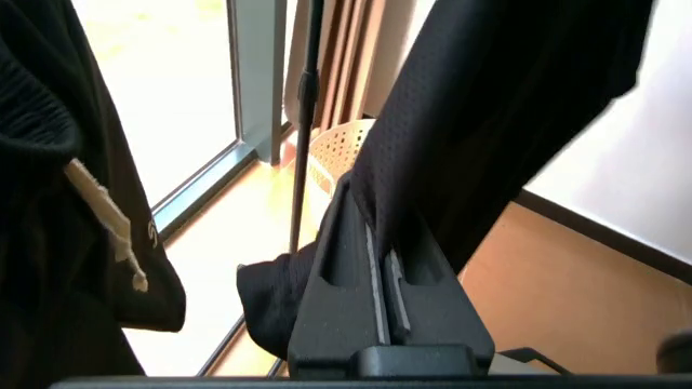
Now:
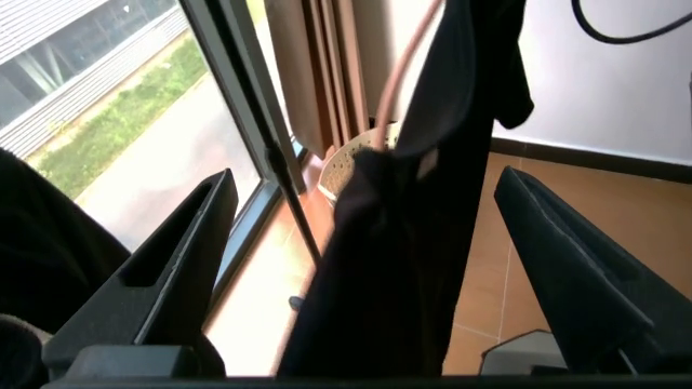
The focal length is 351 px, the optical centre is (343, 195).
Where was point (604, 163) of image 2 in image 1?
[557, 219]
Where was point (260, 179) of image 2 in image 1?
[235, 138]
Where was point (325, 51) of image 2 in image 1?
[346, 28]
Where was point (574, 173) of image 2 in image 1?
[530, 221]
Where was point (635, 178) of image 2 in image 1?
[578, 240]
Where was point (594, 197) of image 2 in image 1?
[542, 246]
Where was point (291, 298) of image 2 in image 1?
[237, 269]
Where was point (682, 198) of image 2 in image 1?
[612, 266]
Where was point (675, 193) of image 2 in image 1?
[607, 261]
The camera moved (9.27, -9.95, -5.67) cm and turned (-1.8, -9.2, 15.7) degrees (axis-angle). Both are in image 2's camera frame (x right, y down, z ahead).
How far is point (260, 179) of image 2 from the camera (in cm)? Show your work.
Match in image 1: (235, 138)
Lens distortion: small
With the camera's turn undone = (235, 138) rotated by (1.8, 9.2, -15.7) degrees = (281, 152)
Parallax in y = 152 − 179 = -27 px
Pixels from centre = 152 − 195 = -43 px
Depth = (focal length × move down − pixels from centre × move ahead) ÷ parallax = (351 × (-9.95) − (-43) × (-5.67)) ÷ (-27) = (-3492.45 − 243.81) ÷ (-27) = -3736.26 ÷ (-27) = 138.4 cm
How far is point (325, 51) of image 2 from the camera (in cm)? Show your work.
Match in image 1: (346, 28)
Lens distortion: small
With the camera's turn undone = (346, 28) rotated by (1.8, 9.2, -15.7) degrees = (355, 12)
Parallax in y = 12 − 51 = -39 px
Pixels from centre = 12 − 195 = -183 px
Depth = (focal length × move down − pixels from centre × move ahead) ÷ parallax = (351 × (-9.95) − (-183) × (-5.67)) ÷ (-39) = (-3492.45 − 1037.61) ÷ (-39) = -4530.06 ÷ (-39) = 116.2 cm
